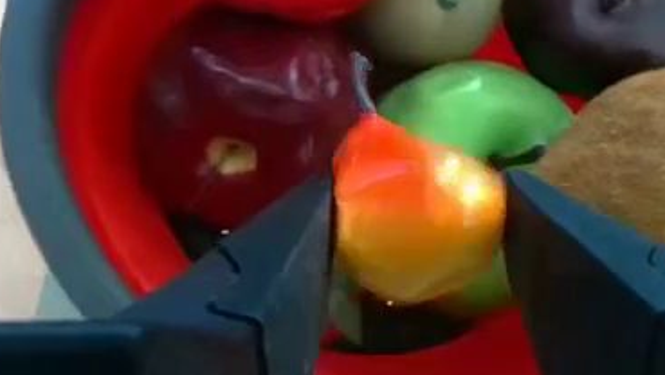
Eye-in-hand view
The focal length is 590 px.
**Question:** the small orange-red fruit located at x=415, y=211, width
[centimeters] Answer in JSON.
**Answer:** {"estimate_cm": 2.9}

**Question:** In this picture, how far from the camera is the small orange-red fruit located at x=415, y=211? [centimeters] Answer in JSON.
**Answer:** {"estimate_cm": 9.6}

